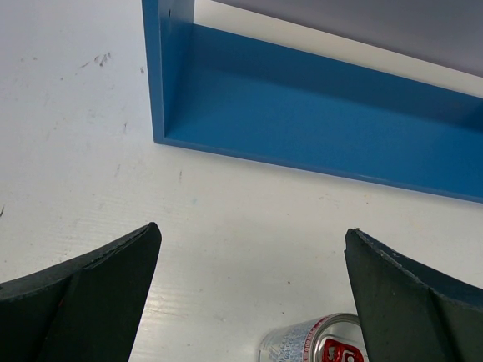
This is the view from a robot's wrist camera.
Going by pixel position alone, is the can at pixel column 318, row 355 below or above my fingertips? Below
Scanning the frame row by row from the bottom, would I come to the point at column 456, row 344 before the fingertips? Yes
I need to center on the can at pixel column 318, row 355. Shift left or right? Right
